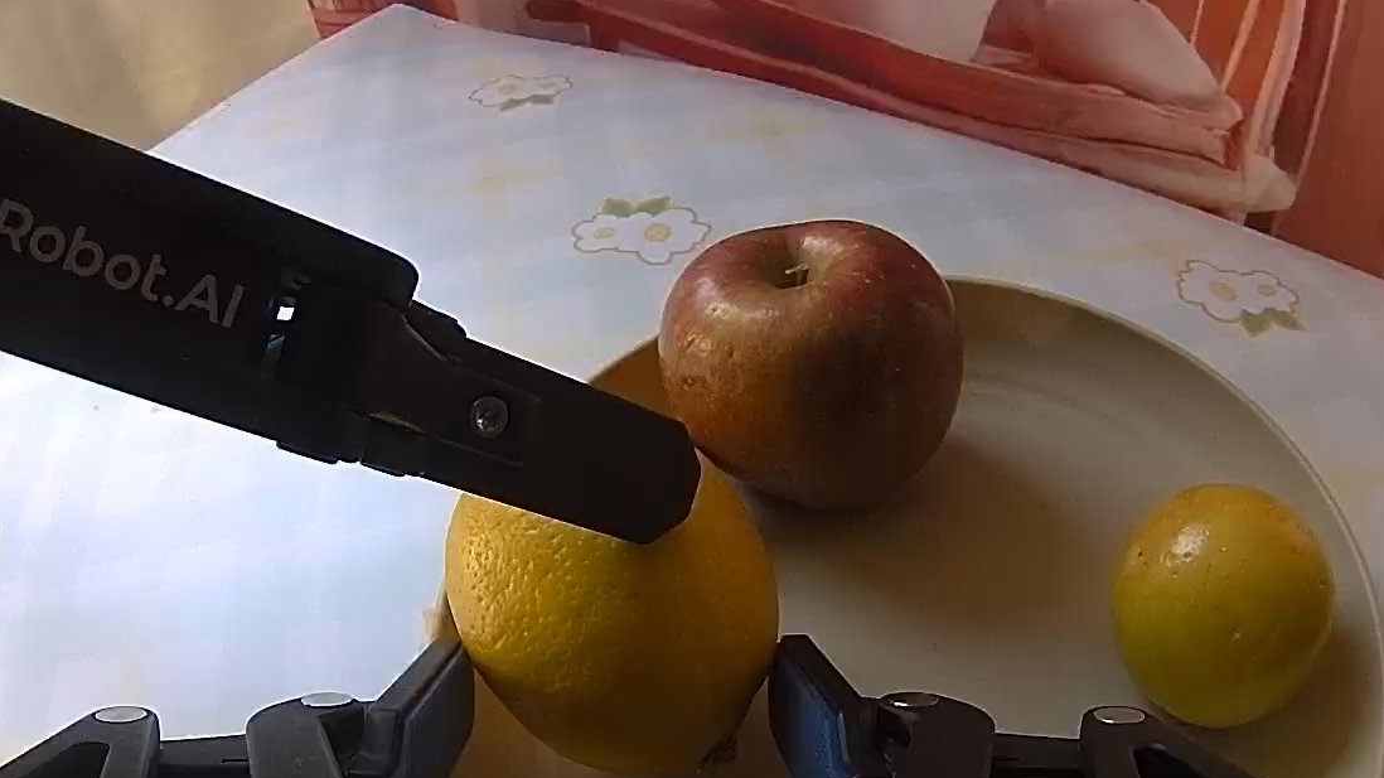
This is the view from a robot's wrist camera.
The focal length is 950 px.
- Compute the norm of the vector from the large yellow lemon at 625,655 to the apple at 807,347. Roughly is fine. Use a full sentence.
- From the large yellow lemon at 625,655 to the apple at 807,347 it is 3 inches.
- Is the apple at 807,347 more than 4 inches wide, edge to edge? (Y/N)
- N
